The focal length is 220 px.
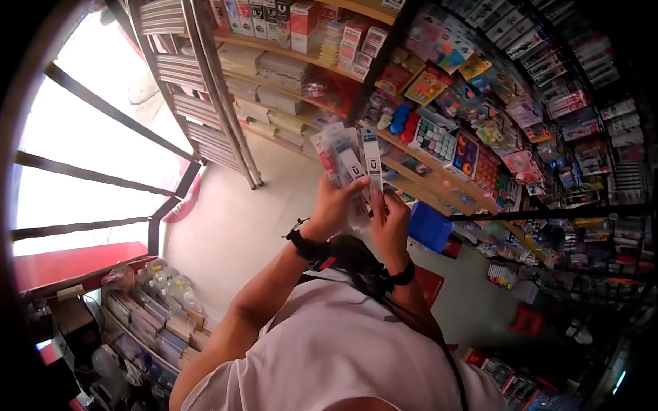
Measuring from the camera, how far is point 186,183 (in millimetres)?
1325

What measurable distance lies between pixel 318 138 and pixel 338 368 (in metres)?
0.343

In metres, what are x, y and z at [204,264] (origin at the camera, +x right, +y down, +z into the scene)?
(-0.922, 0.418, 1.363)

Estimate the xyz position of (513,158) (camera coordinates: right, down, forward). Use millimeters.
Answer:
(705, -195, 594)

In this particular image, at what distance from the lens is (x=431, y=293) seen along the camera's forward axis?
5.344 feet

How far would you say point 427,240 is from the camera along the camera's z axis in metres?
1.400

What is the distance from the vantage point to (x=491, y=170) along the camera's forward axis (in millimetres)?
811

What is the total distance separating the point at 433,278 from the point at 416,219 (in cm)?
78.0

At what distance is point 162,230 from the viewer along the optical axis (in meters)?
1.315

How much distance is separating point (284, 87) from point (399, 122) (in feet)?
1.612

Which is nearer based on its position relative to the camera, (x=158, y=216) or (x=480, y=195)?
(x=480, y=195)

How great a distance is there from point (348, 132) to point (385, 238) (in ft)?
0.647

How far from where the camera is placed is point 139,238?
113.3 cm

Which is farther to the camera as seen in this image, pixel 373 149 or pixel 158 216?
pixel 158 216

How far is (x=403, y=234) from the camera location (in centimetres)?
36.9

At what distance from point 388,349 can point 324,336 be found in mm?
84

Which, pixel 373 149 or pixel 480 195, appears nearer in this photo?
pixel 373 149

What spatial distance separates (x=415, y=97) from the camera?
0.628 m

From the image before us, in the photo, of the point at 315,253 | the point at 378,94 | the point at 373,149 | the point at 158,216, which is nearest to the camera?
the point at 373,149

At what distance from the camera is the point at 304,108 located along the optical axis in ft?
3.188

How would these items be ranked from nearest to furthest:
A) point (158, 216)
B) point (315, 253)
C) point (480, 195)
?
point (315, 253) < point (480, 195) < point (158, 216)

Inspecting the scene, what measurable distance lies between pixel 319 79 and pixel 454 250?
1.699m

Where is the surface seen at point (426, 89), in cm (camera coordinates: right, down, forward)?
(30.4, -37.9, 56.9)
